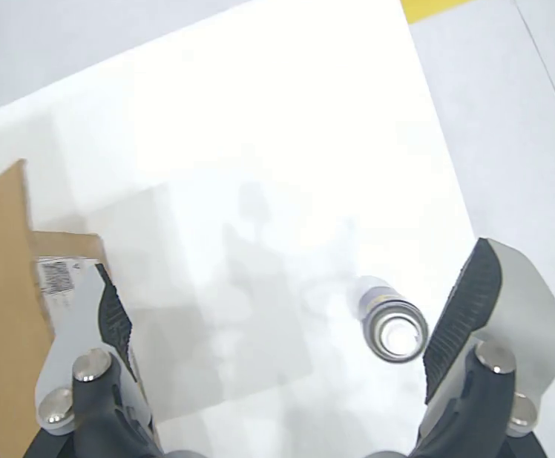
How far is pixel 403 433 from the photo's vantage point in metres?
0.328

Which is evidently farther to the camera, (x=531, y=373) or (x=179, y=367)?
(x=179, y=367)

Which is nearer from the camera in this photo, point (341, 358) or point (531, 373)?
point (531, 373)

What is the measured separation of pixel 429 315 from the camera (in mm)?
323

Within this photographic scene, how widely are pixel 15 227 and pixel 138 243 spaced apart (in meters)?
0.210

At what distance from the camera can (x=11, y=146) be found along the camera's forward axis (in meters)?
0.409

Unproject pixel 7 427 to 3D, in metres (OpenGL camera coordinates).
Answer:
(-0.160, -0.119, -0.213)

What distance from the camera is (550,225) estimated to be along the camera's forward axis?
80.4 centimetres

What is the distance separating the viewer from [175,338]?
371 millimetres

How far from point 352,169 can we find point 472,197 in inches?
25.59

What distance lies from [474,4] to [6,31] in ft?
4.628

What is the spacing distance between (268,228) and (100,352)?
270mm

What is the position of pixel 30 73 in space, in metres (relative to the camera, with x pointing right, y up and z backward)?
(-0.766, 0.473, -1.118)

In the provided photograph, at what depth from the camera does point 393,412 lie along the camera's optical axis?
0.329 m

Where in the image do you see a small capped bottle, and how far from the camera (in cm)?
[389, 331], 22.9 cm

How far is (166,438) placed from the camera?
0.373m

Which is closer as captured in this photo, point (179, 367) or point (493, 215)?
point (179, 367)

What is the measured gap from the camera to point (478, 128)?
847 millimetres
